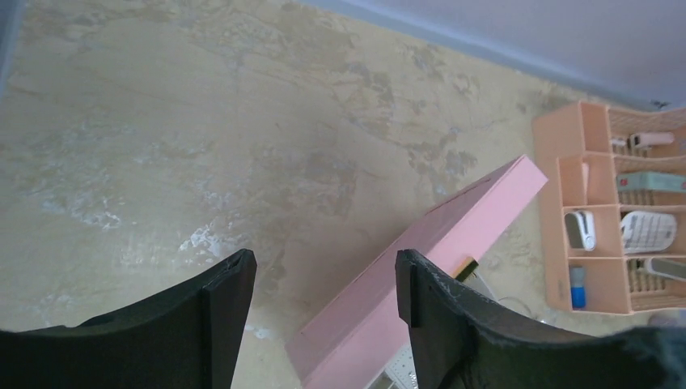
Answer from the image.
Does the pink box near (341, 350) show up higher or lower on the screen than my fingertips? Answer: lower
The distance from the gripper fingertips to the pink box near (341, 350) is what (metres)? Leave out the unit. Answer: 0.079
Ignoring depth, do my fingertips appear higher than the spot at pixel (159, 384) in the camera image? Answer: yes
